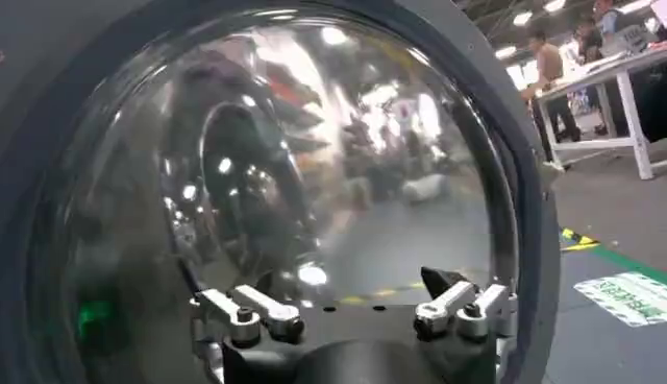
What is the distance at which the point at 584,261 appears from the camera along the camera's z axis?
1.392 meters

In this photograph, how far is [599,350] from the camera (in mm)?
864

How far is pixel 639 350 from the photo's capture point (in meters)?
0.823

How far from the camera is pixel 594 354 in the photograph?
85.5cm

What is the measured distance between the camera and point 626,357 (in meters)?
0.818

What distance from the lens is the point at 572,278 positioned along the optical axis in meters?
1.280

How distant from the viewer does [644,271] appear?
1180mm

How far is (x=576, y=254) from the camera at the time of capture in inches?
58.34

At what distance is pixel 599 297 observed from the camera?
1090 mm
